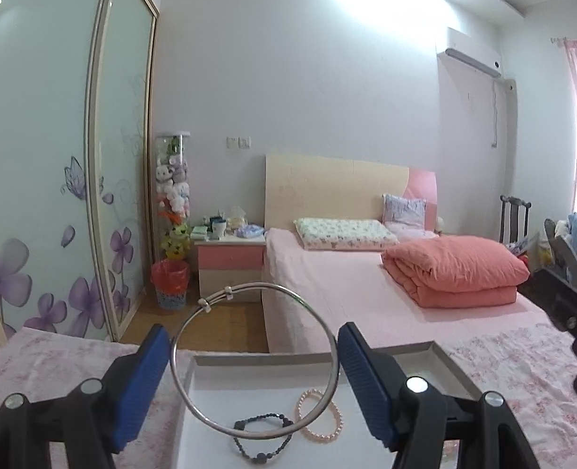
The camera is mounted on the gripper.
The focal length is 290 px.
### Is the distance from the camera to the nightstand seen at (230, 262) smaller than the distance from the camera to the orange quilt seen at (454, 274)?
no

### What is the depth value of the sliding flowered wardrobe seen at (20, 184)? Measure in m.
roughly 0.634 metres

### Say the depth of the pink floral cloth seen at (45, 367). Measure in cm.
roughly 24.6 centimetres

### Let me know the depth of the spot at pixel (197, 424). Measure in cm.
roughly 22.8 centimetres

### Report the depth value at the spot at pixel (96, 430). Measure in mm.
roughly 46 millimetres

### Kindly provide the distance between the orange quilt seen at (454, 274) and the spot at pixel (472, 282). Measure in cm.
roughly 11.4 centimetres

